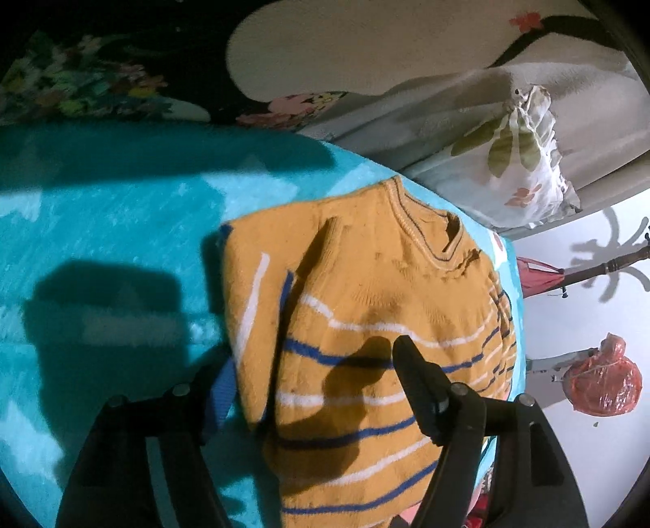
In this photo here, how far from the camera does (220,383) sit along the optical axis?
0.081 metres

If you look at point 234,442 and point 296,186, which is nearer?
point 234,442

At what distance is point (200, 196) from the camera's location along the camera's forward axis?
11.4 cm

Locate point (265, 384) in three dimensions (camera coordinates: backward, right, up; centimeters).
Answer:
(-9.5, -2.3, -4.7)

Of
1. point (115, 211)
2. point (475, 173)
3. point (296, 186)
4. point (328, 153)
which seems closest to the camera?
point (115, 211)

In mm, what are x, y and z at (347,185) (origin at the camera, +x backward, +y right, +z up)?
(-186, 20, 67)

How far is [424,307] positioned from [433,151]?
7.49 inches

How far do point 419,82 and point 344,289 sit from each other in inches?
7.57

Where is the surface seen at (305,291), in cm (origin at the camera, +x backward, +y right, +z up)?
(-11.8, -0.8, -0.9)

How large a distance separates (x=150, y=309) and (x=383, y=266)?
0.138 meters

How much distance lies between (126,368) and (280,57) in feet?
0.446

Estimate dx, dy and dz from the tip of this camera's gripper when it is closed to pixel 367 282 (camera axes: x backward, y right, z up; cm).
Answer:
(-1.7, 2.7, 2.8)

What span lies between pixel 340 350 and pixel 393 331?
0.039 meters

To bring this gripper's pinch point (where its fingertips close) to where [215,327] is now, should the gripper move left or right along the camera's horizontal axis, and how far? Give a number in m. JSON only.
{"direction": "left", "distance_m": 0.047}

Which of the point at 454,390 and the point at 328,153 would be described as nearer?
the point at 454,390

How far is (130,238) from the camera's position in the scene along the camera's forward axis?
0.290ft

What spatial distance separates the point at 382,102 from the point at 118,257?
241 mm

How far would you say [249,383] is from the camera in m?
0.091

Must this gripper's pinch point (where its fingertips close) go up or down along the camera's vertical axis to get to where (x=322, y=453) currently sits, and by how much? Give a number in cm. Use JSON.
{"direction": "down", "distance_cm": 4.7}

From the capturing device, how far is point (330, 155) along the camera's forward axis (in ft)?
0.600

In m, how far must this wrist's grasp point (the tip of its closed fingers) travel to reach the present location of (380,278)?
0.054

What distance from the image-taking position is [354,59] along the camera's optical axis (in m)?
0.075

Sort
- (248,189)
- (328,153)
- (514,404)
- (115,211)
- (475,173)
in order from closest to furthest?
(514,404) < (115,211) < (248,189) < (328,153) < (475,173)

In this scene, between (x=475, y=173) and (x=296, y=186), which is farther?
(x=475, y=173)

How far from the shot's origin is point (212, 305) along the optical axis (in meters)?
0.107

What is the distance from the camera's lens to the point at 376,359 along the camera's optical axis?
0.413 feet

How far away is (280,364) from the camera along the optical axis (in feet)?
0.334
